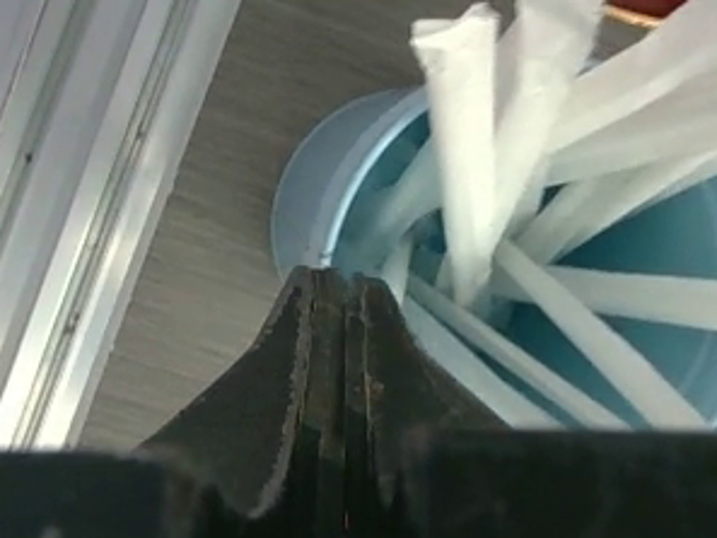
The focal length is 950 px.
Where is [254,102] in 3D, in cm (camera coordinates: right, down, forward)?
(-3.9, -6.3, 35.2)

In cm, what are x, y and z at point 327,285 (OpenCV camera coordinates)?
(-0.5, 0.2, 13.9)

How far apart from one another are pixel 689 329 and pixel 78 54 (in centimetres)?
26.0

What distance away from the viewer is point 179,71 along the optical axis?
14.03 inches

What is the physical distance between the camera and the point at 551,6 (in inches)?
6.25

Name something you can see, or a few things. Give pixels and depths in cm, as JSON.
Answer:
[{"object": "blue cup", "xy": [696, 237], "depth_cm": 24.3}]

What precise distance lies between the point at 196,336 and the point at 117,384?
34 millimetres

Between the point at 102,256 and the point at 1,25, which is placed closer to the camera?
the point at 1,25

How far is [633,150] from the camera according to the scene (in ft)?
0.64

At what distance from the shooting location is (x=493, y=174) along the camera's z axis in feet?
0.66

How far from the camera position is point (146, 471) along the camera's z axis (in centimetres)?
3.5

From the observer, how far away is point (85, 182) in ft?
1.21

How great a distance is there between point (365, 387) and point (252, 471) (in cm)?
2.4

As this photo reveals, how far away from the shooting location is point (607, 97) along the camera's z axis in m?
0.18

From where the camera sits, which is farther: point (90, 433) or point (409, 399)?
point (90, 433)

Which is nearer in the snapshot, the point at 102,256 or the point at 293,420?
the point at 293,420

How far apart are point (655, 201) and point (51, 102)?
24.8 centimetres

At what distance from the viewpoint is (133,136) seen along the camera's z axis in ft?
1.19
